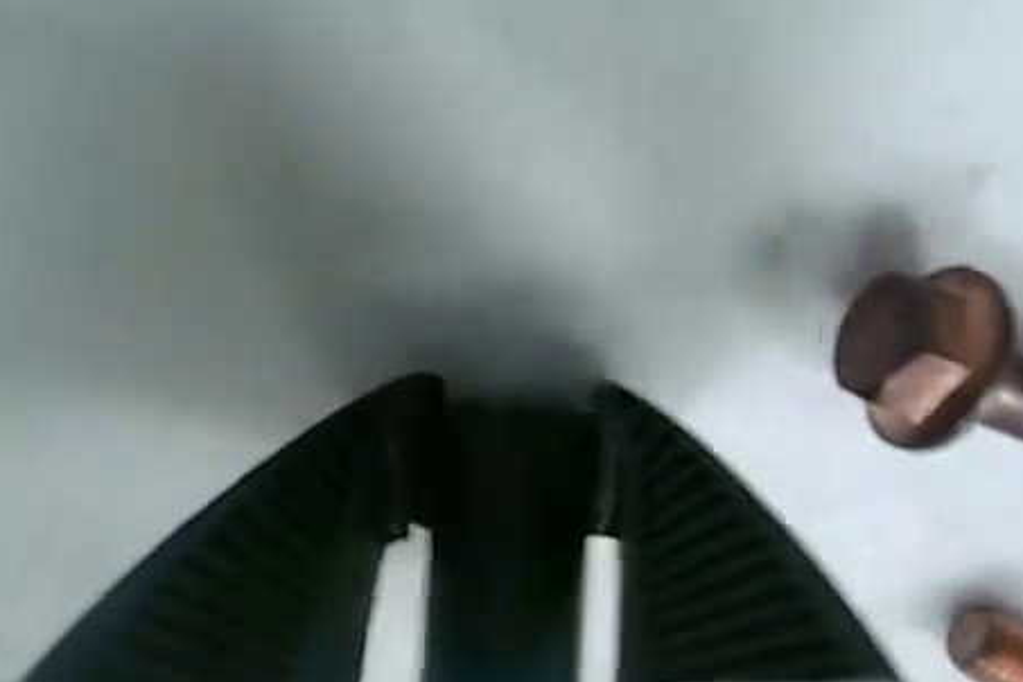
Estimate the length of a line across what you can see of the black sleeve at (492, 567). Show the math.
Real span ~ 1.9 cm
Endpoints: (433, 561), (581, 577)
Span in the image = sqrt((581 - 433)**2 + (577 - 561)**2) = 149 px
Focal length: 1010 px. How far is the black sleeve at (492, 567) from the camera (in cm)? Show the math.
Distance = focal length * real span / span in the image = 1010 * 1.9 / 149 = 12.9 cm
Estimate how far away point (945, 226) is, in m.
0.129
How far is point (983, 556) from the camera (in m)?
0.150
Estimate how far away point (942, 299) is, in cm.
11.7
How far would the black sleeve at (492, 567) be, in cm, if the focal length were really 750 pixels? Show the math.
Distance = focal length * real span / span in the image = 750 * 1.9 / 149 = 9.6 cm
